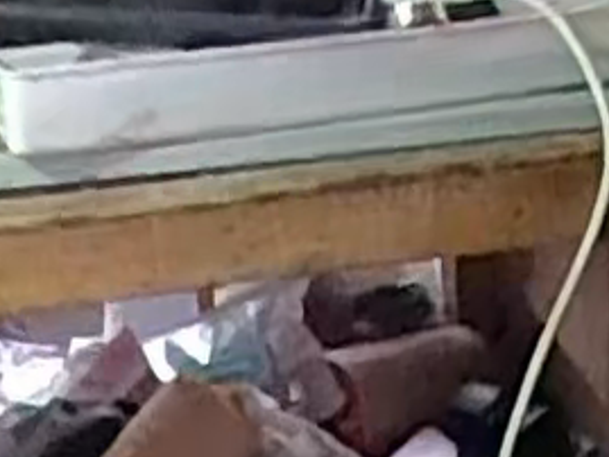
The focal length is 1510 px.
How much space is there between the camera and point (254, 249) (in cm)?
46.7

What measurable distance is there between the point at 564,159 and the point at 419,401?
0.412 metres

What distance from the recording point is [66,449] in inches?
32.56

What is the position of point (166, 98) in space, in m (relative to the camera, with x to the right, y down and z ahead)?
(-0.043, -0.041, 0.470)

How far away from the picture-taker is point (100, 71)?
0.463 meters

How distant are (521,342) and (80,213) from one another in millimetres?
465

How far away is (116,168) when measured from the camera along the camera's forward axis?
0.469 meters

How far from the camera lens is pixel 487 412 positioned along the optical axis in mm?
873

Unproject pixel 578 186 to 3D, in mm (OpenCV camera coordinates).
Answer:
(88, -14, 487)

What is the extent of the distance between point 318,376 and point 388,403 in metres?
0.042

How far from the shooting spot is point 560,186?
48.4cm

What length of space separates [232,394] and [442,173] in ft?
1.077

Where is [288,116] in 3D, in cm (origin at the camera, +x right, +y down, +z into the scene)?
(-0.5, -3.6, 48.0)

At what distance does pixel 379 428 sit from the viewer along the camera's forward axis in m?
0.854

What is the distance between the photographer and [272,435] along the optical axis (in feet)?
2.499

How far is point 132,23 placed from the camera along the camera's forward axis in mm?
487

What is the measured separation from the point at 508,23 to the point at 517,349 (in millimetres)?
409
